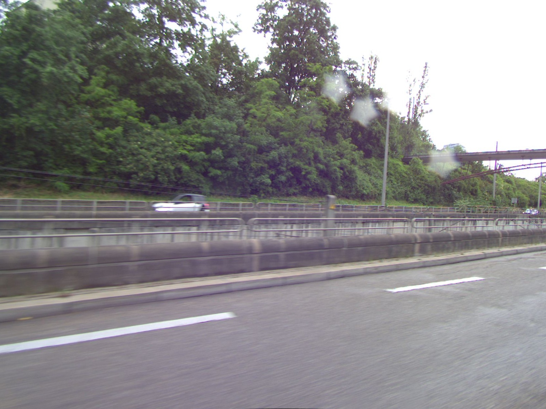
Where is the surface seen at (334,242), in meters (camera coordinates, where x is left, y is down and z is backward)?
(-1.43, 0.86, -7.77)

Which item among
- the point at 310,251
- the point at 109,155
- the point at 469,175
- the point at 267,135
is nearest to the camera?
the point at 310,251

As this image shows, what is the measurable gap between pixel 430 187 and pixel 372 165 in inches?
310

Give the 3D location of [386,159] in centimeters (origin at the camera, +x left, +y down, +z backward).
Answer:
(-1468, -564, -4301)

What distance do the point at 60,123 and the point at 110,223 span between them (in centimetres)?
1090

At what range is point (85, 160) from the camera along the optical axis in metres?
22.1

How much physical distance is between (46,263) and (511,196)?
7457cm

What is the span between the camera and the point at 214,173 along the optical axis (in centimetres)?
2622

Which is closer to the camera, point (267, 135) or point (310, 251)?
point (310, 251)

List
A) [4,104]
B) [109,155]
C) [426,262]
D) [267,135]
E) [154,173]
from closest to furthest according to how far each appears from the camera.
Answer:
[426,262] → [4,104] → [109,155] → [154,173] → [267,135]

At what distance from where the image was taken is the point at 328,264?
743cm

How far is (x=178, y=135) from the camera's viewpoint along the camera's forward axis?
25082mm

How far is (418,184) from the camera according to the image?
41.5 metres

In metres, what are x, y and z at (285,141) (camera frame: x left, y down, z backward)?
(-1.18, -5.83, -32.23)

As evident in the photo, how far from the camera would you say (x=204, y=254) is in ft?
20.1

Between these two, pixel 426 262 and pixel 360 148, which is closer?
pixel 426 262

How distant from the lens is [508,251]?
11.6 metres

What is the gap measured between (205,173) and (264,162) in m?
5.00

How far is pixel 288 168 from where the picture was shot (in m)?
30.1

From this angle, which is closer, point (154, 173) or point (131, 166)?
point (131, 166)

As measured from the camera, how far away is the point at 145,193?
23.8 meters

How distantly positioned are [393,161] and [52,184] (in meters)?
36.4

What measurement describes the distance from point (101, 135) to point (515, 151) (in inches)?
1623
